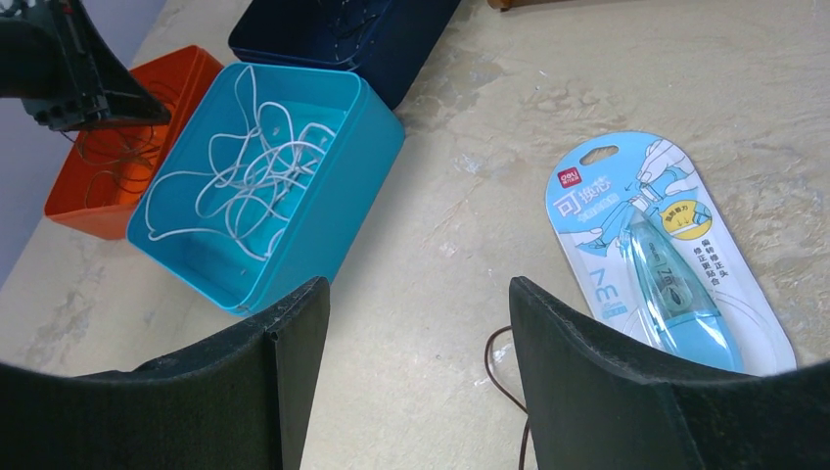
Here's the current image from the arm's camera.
The light blue bin at column 330, row 95 is where the correction-tape pack has to end up. Which way does it move, left or right?
Left.
Starting from the light blue bin at column 330, row 95, which way in the image do you go to reach the correction-tape pack: up or down?
Down.
